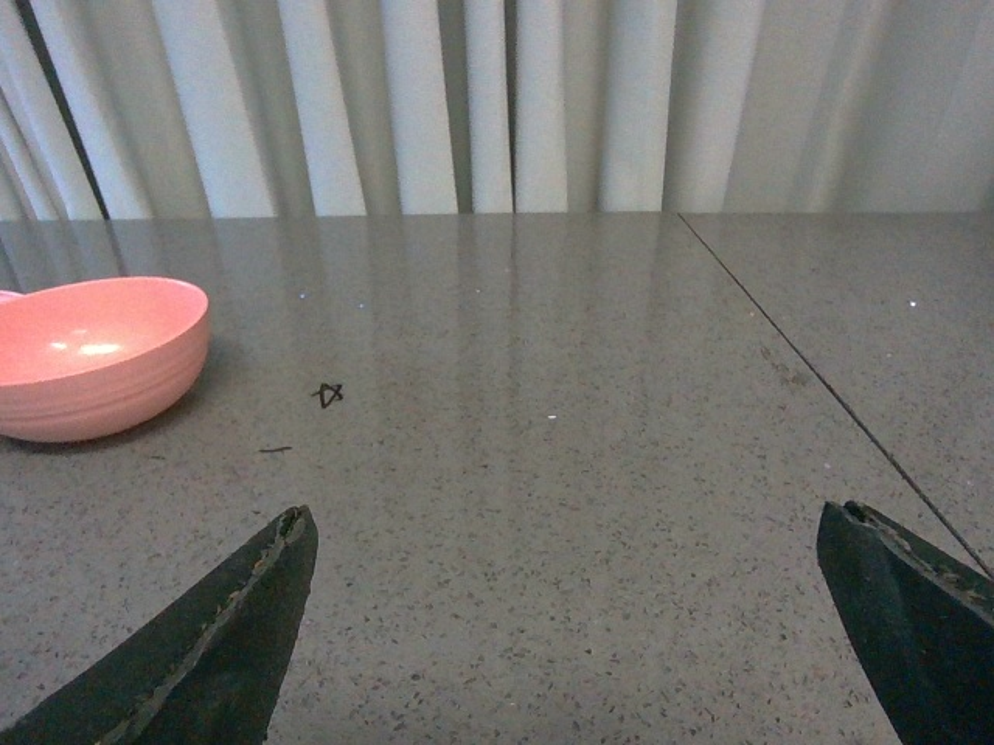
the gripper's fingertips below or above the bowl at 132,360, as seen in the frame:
below
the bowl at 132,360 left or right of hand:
left
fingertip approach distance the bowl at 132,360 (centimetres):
18.8
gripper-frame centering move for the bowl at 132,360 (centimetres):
18.7 to the left / 7.2 down
